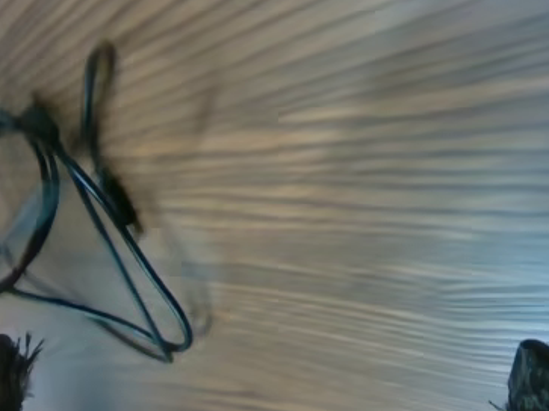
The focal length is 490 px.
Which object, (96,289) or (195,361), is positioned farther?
(96,289)

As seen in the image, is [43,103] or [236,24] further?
[43,103]

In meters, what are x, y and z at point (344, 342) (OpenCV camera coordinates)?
(0.033, 0.065, 0.237)

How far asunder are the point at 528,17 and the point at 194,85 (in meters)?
0.134

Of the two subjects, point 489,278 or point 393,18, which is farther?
point 489,278

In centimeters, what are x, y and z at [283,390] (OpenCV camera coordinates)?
(0.5, 10.6, 28.5)

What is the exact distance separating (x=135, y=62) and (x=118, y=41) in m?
0.013

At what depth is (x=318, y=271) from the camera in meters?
0.225

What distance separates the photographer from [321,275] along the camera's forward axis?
0.225 m

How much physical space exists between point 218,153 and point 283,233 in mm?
48

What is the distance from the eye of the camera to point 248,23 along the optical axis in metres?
0.185

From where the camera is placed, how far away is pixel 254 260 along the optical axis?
0.809 ft

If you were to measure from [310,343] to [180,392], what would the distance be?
0.507 feet

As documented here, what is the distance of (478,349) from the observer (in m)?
0.195

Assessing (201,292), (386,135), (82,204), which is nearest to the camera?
(386,135)

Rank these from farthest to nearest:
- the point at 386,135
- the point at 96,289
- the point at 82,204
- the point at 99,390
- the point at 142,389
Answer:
the point at 99,390
the point at 142,389
the point at 96,289
the point at 82,204
the point at 386,135

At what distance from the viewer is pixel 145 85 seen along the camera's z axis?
0.232 metres

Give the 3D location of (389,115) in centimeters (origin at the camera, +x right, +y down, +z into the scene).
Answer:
(4.0, -3.1, 17.0)

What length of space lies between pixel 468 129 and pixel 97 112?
7.59 inches

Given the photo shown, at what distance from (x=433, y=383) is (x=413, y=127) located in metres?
0.117

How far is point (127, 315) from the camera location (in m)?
0.353

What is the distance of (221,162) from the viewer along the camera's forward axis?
228 millimetres

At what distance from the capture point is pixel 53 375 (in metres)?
0.511
